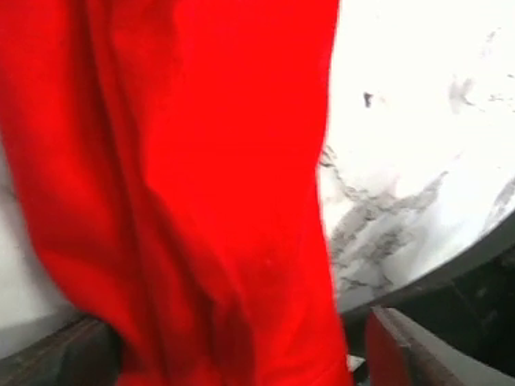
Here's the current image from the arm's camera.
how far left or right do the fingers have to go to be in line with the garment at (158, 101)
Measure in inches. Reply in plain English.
Probably 0.6 inches left.
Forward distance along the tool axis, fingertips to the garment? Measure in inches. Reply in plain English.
Roughly 0.5 inches ahead of the tips.
